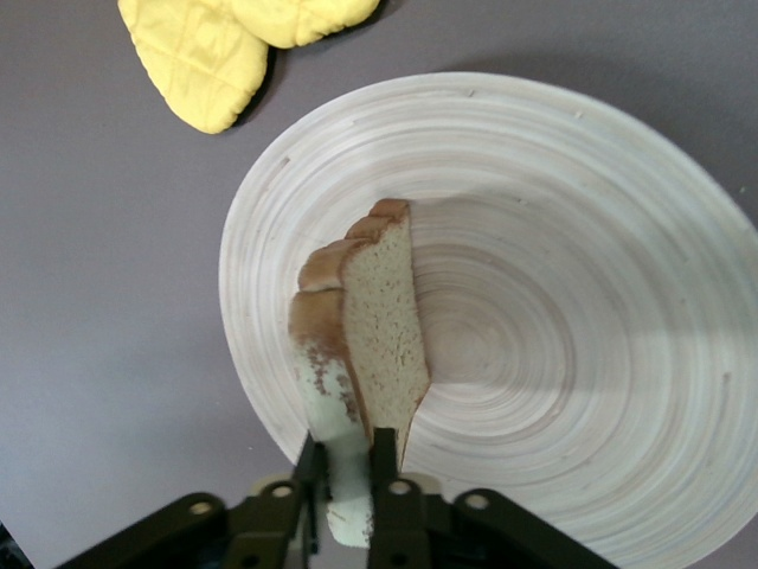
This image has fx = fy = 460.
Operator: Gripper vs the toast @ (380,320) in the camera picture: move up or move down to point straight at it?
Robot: up
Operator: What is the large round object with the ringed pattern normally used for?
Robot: Serving or holding food
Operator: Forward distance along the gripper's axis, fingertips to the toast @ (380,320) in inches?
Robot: 0.6
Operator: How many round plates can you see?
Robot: One
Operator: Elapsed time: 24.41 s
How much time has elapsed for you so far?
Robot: 24.41 s
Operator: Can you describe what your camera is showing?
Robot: Black gripper fingers are around the end of a bread slice on a round, pale ringed plate, with a yellow quilted fabric item nearby on a grey surface.
